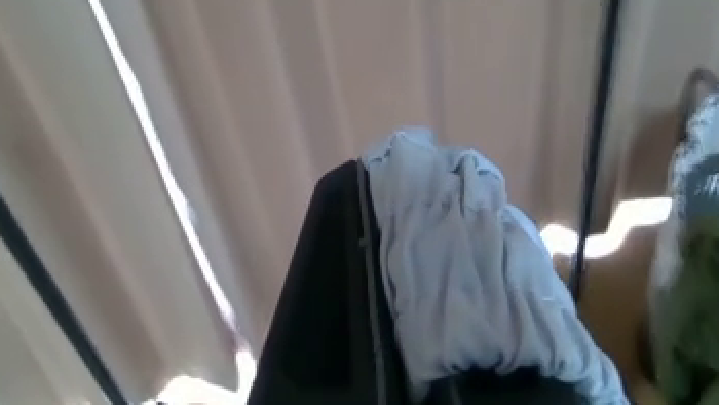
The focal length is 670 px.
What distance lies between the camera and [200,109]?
3.137 feet

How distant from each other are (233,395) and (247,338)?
148mm

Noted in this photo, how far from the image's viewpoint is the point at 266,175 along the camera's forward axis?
1061 mm

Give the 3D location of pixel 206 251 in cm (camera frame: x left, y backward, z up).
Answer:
(24.5, -107.0, -7.8)

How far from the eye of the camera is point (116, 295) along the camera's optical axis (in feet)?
3.657

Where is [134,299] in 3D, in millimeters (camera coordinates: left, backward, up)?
(386, -1140, -165)

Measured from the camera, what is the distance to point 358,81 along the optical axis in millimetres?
1015

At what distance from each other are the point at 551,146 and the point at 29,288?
912 mm

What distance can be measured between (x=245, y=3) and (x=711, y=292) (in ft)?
2.173

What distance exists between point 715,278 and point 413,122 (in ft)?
1.572

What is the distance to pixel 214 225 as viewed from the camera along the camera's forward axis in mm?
1049

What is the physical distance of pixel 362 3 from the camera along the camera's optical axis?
93.4cm

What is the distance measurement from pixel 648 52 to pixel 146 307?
971mm

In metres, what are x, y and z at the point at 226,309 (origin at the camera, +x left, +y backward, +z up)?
(0.232, -1.169, -0.185)

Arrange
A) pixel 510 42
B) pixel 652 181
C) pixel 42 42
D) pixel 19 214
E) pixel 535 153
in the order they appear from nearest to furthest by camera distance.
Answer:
pixel 42 42 → pixel 19 214 → pixel 510 42 → pixel 535 153 → pixel 652 181

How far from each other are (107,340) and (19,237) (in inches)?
19.12

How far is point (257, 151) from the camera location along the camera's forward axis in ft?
3.373

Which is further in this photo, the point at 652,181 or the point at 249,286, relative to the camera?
the point at 652,181

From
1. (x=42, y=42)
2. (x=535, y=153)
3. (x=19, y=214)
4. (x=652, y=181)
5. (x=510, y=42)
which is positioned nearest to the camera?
(x=42, y=42)

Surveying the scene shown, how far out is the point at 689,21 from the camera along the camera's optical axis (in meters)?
1.181

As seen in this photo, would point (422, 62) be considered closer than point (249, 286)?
Yes

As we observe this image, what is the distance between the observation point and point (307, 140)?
3.407 ft

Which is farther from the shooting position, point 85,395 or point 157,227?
point 85,395
